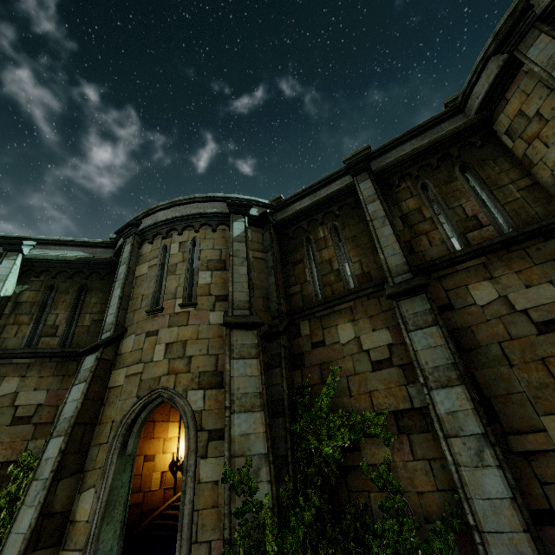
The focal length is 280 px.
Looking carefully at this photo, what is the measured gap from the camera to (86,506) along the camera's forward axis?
5.68 m

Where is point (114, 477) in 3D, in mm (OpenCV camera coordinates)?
(-3429, 4192, 5820)

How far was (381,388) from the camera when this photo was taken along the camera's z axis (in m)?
6.00

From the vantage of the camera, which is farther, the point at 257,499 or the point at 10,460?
the point at 10,460

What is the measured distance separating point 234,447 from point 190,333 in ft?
10.2

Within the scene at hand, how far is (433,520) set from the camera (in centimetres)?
459

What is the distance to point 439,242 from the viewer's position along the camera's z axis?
6887 mm

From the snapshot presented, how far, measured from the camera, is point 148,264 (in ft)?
30.1

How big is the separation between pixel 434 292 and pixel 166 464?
13.2m

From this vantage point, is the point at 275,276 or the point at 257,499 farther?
the point at 275,276

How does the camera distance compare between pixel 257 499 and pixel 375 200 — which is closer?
pixel 257 499

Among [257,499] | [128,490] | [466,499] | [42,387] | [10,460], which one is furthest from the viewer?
[42,387]

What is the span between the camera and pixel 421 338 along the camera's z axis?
5.55 metres

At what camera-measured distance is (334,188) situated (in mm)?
9430

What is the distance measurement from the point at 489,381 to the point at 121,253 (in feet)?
35.3

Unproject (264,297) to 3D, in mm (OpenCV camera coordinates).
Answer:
(-411, 597, 8484)

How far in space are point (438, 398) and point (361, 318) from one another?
8.20 ft

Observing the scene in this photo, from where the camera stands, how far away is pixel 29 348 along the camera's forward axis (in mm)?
8719

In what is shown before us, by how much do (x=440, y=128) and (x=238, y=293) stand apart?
759cm

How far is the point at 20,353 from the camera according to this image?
8.61m

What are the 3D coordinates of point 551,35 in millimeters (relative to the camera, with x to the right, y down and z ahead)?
(5440, -4804, 5500)

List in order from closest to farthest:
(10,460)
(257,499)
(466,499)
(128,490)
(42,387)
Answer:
(466,499) → (257,499) → (128,490) → (10,460) → (42,387)

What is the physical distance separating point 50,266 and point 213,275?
22.3 ft
